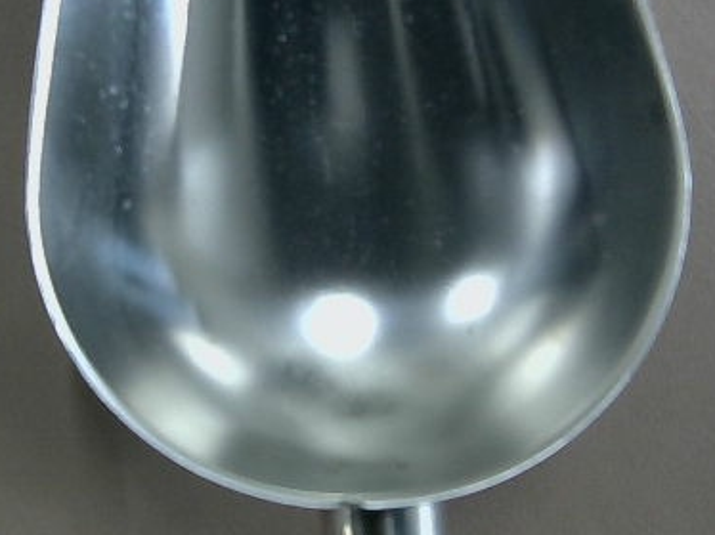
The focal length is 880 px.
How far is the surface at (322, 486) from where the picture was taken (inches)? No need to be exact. 6 inches.
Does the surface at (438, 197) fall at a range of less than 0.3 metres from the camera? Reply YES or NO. YES.
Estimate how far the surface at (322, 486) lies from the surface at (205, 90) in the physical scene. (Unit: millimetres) 75 millimetres.
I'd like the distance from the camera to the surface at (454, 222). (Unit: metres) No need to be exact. 0.17 metres.
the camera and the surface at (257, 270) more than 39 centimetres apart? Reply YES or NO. NO.
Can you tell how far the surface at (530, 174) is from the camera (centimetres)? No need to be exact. 17 centimetres.
